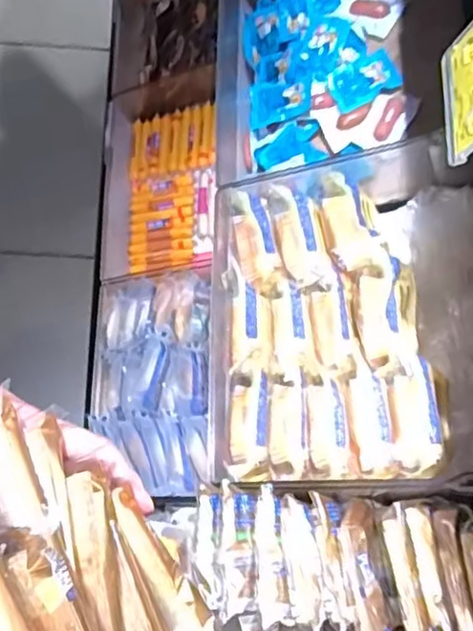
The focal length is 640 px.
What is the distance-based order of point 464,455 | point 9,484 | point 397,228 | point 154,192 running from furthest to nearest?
point 154,192, point 397,228, point 464,455, point 9,484

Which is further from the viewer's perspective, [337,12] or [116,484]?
[337,12]

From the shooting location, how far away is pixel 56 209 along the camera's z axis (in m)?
1.599

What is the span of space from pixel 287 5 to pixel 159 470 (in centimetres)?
56.1

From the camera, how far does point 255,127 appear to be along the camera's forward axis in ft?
2.425

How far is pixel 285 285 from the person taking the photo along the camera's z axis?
2.082ft

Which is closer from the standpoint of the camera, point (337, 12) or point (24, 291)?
point (337, 12)

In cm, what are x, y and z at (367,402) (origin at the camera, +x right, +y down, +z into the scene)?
(11.4, 7.7, 56.1)

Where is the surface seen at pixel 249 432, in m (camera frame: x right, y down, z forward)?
(0.012, 0.110, 0.588)

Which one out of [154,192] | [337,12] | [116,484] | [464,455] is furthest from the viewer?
[154,192]

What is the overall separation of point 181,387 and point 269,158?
0.291 meters

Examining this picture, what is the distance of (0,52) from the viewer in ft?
5.372

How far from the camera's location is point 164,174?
3.174 feet

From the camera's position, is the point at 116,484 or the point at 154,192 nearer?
the point at 116,484

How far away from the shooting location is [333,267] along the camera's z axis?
2.019ft

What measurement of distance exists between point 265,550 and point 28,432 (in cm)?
28.0

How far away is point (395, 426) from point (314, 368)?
0.093 metres

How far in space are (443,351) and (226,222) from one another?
0.246 metres

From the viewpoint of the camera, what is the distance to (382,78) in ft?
2.319

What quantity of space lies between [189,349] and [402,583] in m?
0.409

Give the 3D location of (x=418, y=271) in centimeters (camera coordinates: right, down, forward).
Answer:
(17.7, -4.1, 64.8)

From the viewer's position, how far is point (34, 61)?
1.642 metres

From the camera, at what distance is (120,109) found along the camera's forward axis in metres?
0.993
